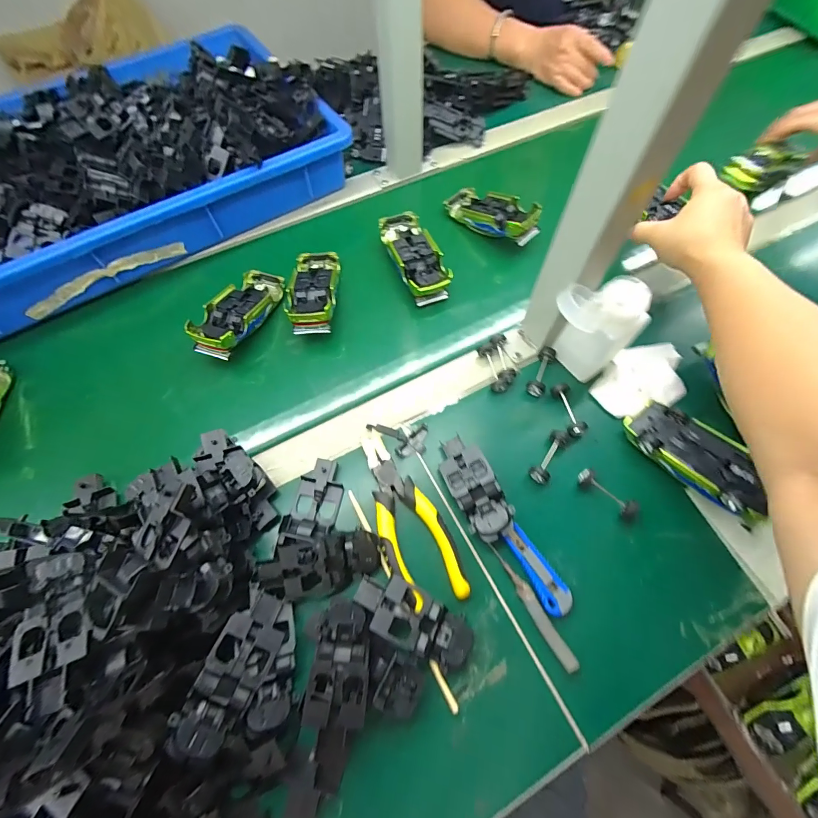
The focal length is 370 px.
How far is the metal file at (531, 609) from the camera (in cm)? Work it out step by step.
Opposite edges: (493, 546), (576, 672)
Actual size across the line of sight ~ 12.7 cm
Apparent size = sqrt((576 - 493)**2 + (672 - 546)**2) = 151 px
Distance = focal length * actual size / apparent size = 370 * 12.7 / 151 = 31.1 cm
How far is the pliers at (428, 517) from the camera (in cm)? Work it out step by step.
Opposite edges: (362, 438), (470, 587)
Actual size across the line of sight ~ 17.2 cm
Apparent size = sqrt((470 - 362)**2 + (587 - 438)**2) = 184 px
Distance = focal length * actual size / apparent size = 370 * 17.2 / 184 = 34.6 cm
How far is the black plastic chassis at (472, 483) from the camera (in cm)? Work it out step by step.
Opposite edges: (448, 440), (502, 538)
Actual size across the line of sight ~ 10.5 cm
Apparent size = sqrt((502 - 448)**2 + (538 - 440)**2) = 112 px
Distance = focal length * actual size / apparent size = 370 * 10.5 / 112 = 34.7 cm
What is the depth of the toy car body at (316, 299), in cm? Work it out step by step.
Opposite edges: (318, 253), (305, 334)
Actual size across the line of sight ~ 10.1 cm
Apparent size = sqrt((318 - 305)**2 + (334 - 253)**2) = 82 px
Distance = focal length * actual size / apparent size = 370 * 10.1 / 82 = 45.6 cm
